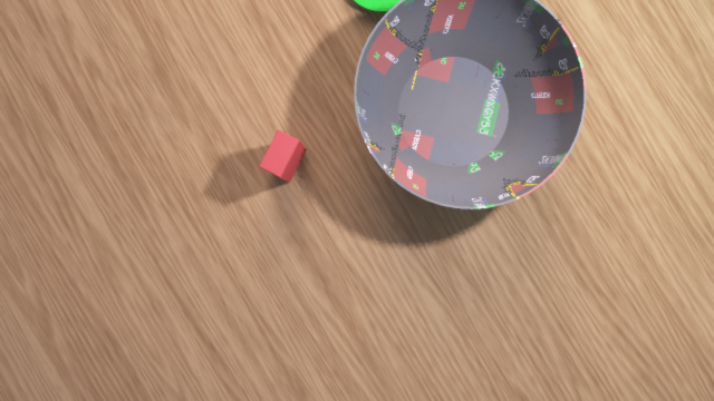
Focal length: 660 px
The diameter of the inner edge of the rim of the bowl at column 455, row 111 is 23.3 centimetres.
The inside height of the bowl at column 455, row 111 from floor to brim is 11.7 centimetres.
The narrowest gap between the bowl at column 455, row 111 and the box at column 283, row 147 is 6.4 centimetres.
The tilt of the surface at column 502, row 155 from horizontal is 52 degrees.
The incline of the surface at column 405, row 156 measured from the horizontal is 54 degrees.
